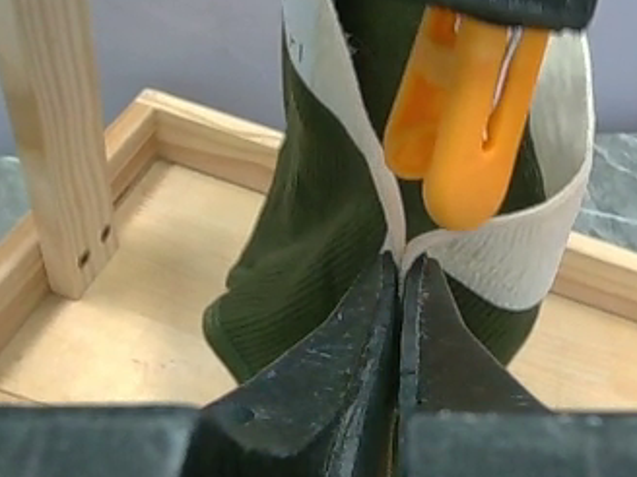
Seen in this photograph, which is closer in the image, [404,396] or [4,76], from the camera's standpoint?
[404,396]

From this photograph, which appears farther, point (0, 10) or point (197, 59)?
point (197, 59)

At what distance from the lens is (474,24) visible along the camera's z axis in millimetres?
105

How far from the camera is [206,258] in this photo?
0.499m

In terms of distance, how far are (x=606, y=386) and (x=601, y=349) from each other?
0.027 meters

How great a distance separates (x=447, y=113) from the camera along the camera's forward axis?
0.114m

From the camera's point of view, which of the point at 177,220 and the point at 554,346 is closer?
the point at 554,346

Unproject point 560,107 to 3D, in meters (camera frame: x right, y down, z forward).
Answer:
(0.050, -0.027, 0.151)

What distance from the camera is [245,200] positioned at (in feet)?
1.753

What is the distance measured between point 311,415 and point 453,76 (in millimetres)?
58

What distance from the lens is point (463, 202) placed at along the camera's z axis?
0.369ft

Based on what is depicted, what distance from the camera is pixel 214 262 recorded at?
1.637ft

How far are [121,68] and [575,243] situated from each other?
0.329 meters

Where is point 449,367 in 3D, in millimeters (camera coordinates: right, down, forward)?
(16, 15, 90)

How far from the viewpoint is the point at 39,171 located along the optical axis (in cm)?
39.7

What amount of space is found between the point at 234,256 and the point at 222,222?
31mm

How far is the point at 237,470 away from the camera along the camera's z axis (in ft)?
0.148

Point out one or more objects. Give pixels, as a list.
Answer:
- underwear [319,204]
